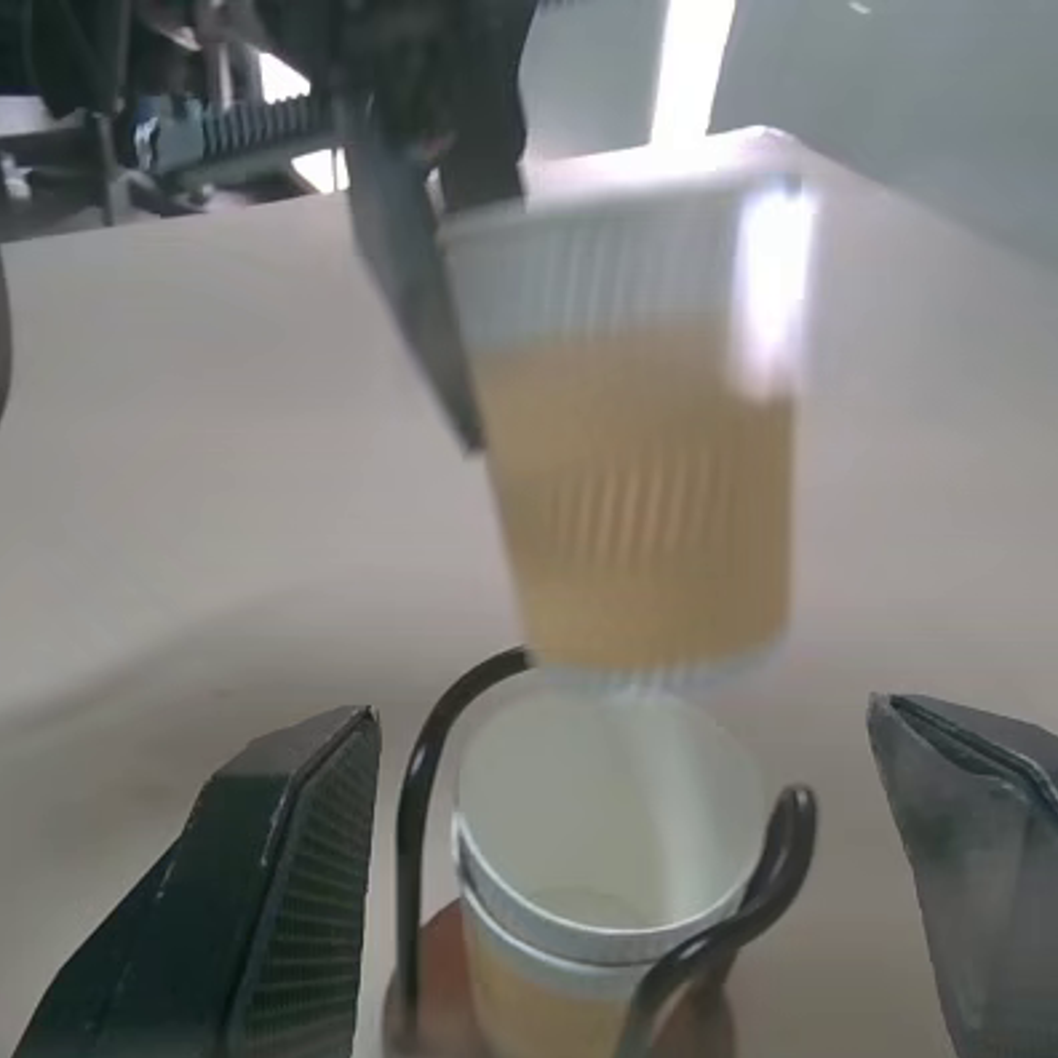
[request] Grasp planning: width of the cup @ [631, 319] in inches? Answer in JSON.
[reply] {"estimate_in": 2.2}
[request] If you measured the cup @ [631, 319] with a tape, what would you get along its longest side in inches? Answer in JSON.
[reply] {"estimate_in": 3.5}
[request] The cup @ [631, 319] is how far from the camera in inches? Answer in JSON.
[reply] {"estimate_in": 6.7}
